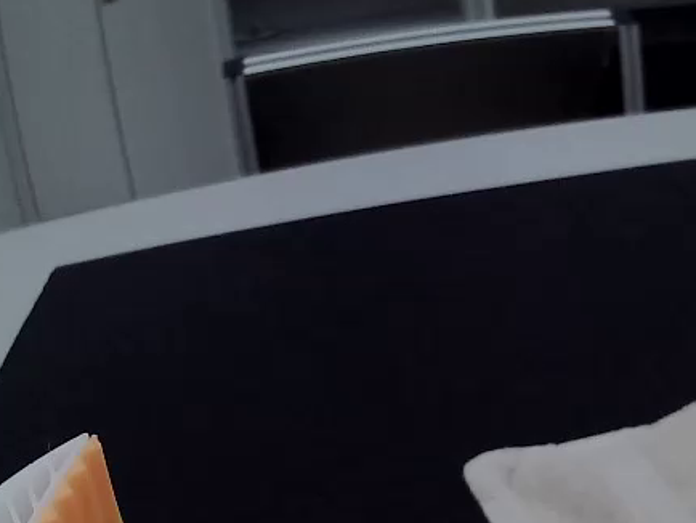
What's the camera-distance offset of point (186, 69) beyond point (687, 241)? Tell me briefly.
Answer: Something like 2798mm.
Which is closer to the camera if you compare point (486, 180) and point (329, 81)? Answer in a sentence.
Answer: The nearer one is point (486, 180).
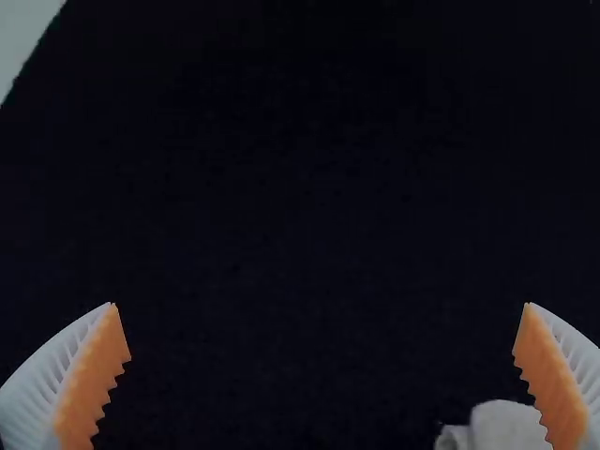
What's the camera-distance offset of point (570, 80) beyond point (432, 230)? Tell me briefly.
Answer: Something like 116mm.
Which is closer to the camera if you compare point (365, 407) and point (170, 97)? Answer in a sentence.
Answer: The nearer one is point (365, 407).
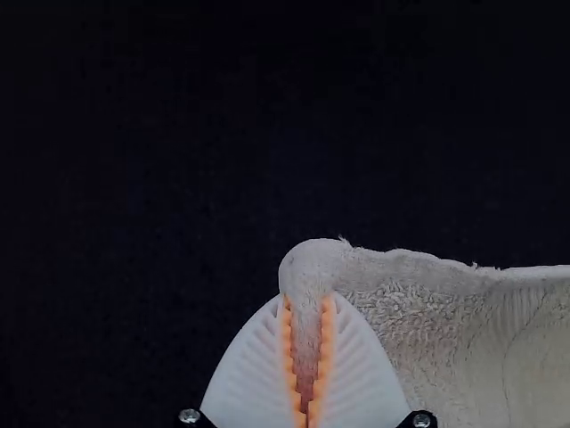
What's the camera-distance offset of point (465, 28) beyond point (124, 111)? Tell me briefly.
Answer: Something like 68mm.
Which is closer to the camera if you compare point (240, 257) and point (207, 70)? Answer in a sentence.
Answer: The nearer one is point (240, 257).
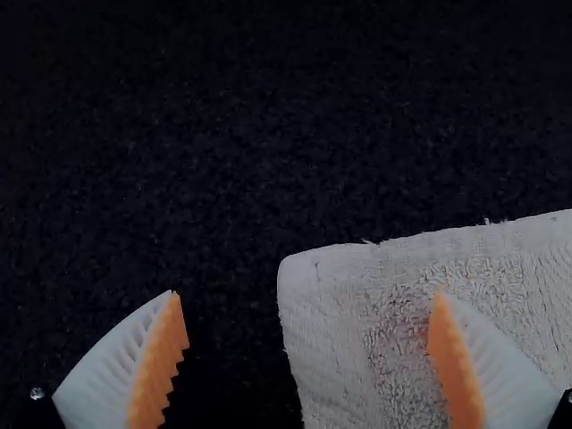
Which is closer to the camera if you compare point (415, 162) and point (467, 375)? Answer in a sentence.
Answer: The nearer one is point (467, 375).
